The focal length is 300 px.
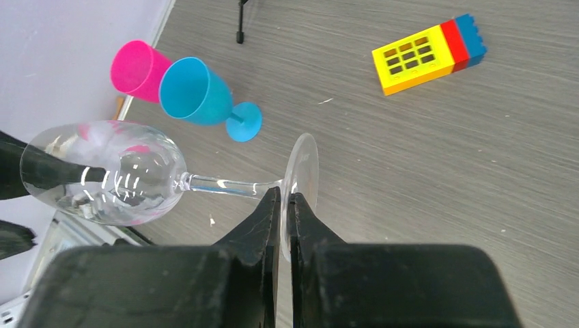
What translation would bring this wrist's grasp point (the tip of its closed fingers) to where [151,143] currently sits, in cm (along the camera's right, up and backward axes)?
(-8.5, 3.1, -3.6)

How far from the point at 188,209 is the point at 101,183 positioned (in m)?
0.399

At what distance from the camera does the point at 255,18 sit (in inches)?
22.30

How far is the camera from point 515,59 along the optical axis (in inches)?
15.76

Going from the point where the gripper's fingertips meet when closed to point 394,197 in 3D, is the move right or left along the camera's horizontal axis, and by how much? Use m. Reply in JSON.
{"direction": "right", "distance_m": 0.154}

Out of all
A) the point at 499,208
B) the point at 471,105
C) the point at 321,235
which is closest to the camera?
the point at 321,235

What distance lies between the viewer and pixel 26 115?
1.866 ft

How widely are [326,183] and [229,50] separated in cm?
32.6

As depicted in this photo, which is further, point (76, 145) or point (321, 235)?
point (76, 145)

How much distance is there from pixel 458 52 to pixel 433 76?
0.043 m

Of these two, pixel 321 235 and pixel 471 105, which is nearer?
pixel 321 235

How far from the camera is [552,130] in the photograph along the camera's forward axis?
374 millimetres

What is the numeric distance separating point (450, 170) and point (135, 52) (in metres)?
0.500

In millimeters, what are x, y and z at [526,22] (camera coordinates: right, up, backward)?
(323, 196, -402)

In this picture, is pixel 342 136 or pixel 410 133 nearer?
pixel 410 133

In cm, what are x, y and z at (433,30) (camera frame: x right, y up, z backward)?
(20.1, 19.0, -41.3)

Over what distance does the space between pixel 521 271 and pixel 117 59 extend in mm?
633

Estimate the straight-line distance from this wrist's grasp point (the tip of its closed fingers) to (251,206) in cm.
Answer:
37.2

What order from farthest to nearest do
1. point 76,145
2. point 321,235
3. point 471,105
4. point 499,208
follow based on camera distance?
1. point 471,105
2. point 499,208
3. point 76,145
4. point 321,235

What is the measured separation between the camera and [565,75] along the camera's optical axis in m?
0.378

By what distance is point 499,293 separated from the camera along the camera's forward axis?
0.032 metres

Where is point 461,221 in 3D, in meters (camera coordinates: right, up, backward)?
(0.230, -0.076, -0.396)

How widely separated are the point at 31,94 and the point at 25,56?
0.071m

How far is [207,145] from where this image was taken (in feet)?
1.847

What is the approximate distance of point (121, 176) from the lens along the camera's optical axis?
175 mm

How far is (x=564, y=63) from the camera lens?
380mm

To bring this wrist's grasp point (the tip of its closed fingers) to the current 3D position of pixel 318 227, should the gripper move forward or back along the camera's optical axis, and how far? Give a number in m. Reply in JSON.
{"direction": "back", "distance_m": 0.053}
